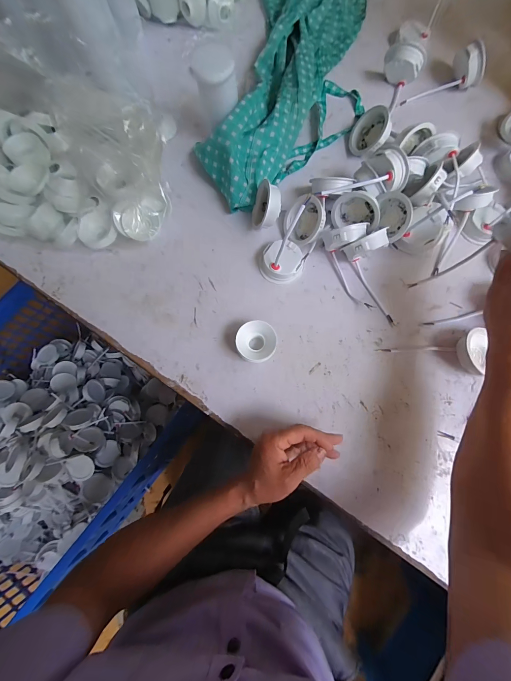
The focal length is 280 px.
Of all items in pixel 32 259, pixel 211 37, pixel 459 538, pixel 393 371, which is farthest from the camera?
pixel 211 37

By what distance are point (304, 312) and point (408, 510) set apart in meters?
0.302

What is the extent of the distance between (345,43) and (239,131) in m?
0.371

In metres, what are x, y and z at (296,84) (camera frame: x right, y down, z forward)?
(0.070, -0.441, 0.491)

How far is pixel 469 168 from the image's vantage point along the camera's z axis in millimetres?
448

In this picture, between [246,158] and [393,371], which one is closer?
[393,371]

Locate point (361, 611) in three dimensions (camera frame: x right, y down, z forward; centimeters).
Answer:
(37.8, 97.0, 101.9)

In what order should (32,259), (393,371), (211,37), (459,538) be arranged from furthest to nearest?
1. (211,37)
2. (32,259)
3. (393,371)
4. (459,538)

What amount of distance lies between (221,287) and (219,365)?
0.127 meters

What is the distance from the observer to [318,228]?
16.65 inches

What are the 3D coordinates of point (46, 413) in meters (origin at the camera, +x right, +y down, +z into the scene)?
(-0.601, 0.208, 0.817)

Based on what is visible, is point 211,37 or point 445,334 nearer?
point 445,334

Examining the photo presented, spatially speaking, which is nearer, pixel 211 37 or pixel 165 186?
pixel 165 186

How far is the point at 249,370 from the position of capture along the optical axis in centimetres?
41.9

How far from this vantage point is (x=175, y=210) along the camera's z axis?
48.8 cm

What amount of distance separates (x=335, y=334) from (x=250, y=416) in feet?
0.578

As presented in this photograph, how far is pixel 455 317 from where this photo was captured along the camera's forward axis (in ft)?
1.436

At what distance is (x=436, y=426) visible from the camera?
0.399 meters

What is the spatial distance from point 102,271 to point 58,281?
2.94 inches

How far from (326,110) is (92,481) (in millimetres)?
1033

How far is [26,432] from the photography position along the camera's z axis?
801mm

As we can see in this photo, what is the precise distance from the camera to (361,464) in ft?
1.276

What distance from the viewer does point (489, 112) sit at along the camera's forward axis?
0.531 m
